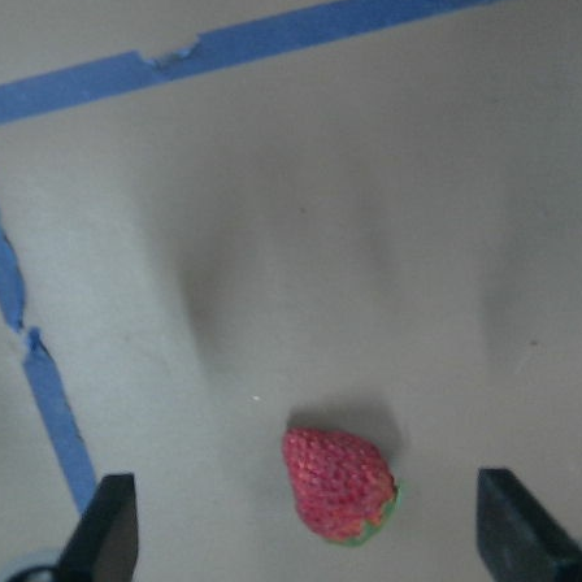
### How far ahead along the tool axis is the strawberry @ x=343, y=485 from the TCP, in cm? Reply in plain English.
The forward offset of the strawberry @ x=343, y=485 from the gripper's fingertips along the tool axis is 1.6 cm.

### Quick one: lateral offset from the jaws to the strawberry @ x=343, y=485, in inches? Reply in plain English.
In the left-right direction, the strawberry @ x=343, y=485 is displaced from the claw by 0.5 in right.

